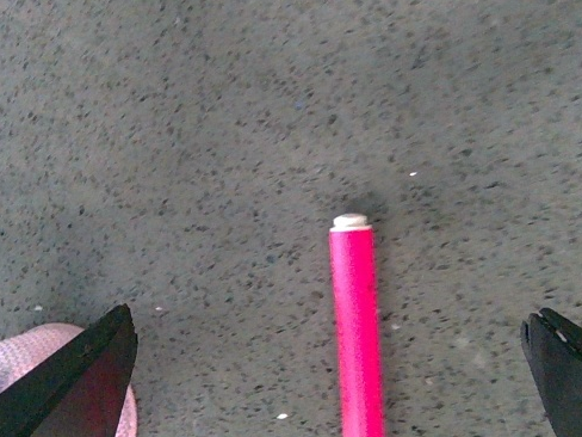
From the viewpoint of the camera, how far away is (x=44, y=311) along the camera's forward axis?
0.232m

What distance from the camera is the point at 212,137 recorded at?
0.205 meters

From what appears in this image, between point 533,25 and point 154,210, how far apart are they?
167mm

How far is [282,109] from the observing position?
0.641ft

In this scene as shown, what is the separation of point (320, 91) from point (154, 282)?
0.110 m

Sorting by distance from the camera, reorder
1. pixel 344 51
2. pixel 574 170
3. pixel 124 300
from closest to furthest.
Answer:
pixel 574 170
pixel 344 51
pixel 124 300

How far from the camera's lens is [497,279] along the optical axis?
0.170m

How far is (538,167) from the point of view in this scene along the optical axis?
16.6 centimetres

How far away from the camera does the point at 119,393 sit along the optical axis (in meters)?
0.093

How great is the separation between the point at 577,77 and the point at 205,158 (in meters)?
0.144

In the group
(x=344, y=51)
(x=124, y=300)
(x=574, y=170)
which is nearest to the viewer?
(x=574, y=170)

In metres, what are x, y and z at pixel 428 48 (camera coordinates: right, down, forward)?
(0.052, -0.064, 0.178)

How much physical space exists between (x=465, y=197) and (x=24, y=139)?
0.212 meters

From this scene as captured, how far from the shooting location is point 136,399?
215 millimetres

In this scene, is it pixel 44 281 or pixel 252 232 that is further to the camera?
pixel 44 281

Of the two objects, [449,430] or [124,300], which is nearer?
[449,430]

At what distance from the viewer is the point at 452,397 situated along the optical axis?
0.571 feet

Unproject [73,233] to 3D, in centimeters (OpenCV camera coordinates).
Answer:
(-10.5, 0.7, 22.7)

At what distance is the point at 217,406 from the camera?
7.98 inches

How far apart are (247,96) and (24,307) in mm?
156

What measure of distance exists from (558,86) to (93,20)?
20.4 cm

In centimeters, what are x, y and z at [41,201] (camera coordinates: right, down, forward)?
(-12.5, -0.9, 23.4)

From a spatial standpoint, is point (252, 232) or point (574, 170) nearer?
point (574, 170)
